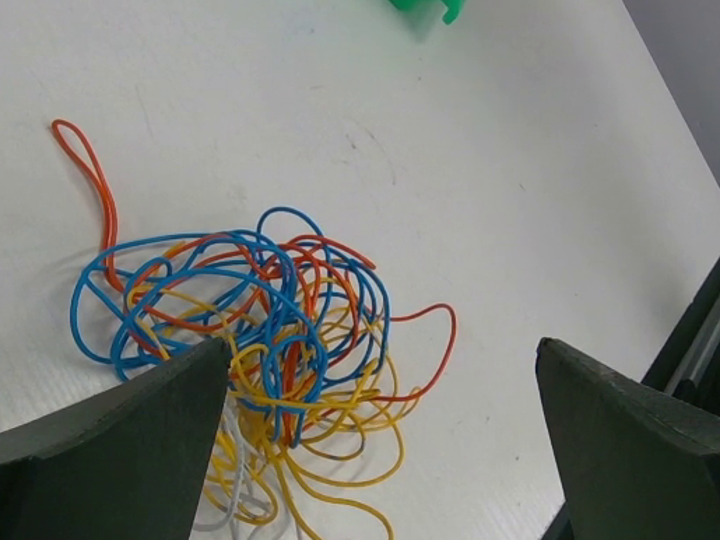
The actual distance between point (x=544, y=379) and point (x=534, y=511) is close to 0.187 m.
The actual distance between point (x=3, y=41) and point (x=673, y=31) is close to 0.689 m.
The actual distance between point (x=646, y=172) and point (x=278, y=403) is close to 0.466 m.
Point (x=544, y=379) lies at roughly 0.138 m from the camera.
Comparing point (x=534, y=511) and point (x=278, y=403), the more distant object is point (x=534, y=511).
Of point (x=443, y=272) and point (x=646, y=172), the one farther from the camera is point (x=646, y=172).
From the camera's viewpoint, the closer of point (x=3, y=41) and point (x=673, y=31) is point (x=3, y=41).
